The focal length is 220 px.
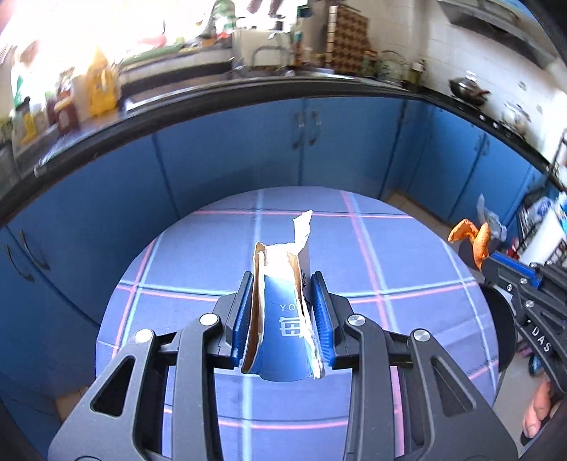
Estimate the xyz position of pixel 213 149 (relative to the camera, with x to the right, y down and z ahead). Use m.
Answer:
(-0.141, -0.162, 0.413)

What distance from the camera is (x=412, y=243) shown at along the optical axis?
320 millimetres

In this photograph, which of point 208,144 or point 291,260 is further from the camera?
point 208,144

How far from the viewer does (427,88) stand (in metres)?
1.226

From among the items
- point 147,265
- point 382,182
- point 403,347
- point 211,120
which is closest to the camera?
point 403,347

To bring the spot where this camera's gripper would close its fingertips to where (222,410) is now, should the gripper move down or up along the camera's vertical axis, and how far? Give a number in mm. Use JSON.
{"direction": "down", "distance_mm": 146}

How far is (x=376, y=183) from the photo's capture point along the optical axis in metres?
1.117

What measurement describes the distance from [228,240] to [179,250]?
0.248ft

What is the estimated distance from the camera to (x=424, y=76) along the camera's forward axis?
1.121m

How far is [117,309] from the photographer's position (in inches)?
8.68

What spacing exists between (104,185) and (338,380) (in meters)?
0.455

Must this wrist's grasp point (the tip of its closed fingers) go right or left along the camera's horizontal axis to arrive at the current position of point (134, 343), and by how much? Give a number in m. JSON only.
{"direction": "left", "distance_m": 0.052}

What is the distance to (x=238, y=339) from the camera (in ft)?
0.234

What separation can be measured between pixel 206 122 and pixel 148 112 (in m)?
0.117

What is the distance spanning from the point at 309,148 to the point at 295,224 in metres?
0.547

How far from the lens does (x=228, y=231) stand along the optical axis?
33.0 centimetres

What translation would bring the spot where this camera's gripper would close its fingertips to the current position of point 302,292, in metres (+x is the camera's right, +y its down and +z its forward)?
(0.009, -0.005, -0.031)

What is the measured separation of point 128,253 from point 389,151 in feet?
3.896

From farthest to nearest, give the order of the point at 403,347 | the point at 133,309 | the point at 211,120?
the point at 211,120
the point at 133,309
the point at 403,347

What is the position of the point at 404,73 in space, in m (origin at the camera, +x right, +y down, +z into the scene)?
(0.910, -1.159, 1.138)

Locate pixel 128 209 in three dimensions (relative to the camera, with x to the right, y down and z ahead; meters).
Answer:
(-0.299, -0.038, 0.347)

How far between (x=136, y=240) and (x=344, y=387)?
1.493 feet

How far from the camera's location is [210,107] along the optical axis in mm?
356

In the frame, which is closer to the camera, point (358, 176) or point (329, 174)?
point (329, 174)

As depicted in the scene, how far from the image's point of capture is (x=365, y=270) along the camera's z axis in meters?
0.284

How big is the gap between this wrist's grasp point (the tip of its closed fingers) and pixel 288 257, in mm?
31

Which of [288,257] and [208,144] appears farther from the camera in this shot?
[208,144]
